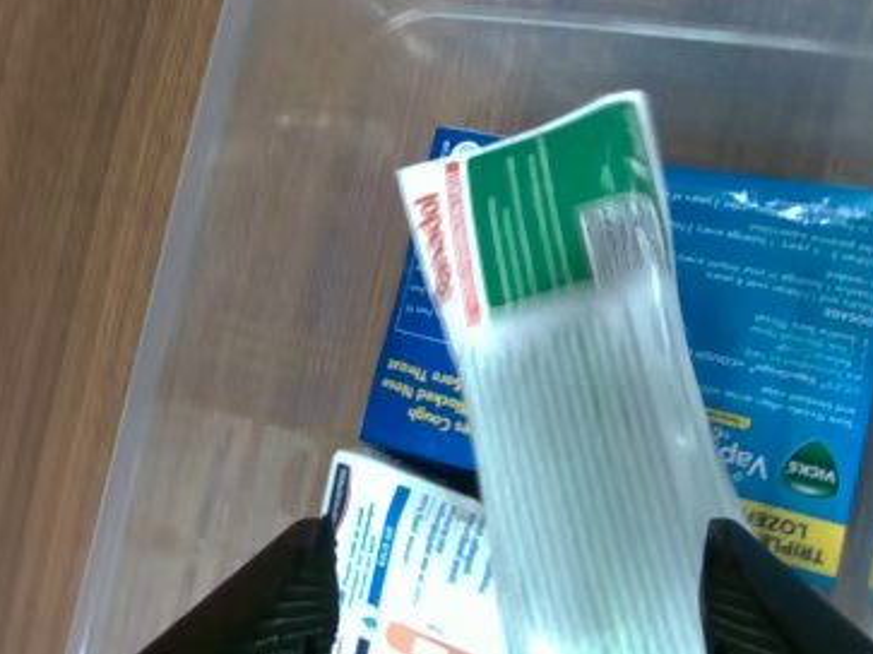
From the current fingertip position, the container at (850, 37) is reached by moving 8.2 cm to the right, 4.1 cm up and 13.2 cm forward.
